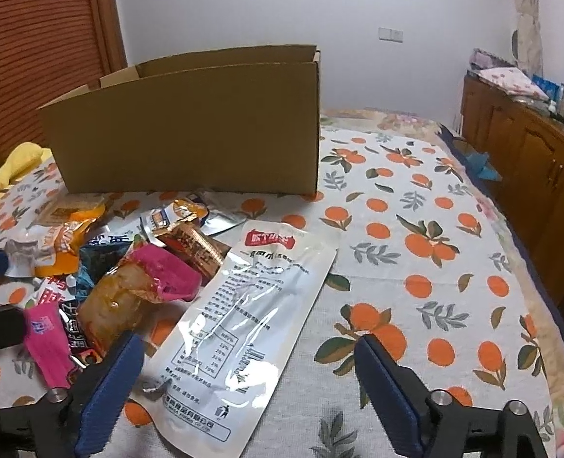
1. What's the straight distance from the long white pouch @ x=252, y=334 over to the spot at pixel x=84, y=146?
~27.2 cm
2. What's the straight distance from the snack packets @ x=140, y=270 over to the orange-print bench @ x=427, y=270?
~19.7 cm
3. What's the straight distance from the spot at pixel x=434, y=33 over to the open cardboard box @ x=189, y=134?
~220.7 cm
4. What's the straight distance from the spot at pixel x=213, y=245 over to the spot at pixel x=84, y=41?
~130.9 cm
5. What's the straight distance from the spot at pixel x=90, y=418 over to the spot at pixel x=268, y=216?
~21.5 cm
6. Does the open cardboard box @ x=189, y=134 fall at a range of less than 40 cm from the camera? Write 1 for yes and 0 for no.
1
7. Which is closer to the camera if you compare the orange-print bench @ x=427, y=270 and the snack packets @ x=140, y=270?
the snack packets
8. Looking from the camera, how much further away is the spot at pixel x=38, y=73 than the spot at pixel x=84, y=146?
~41.9 cm
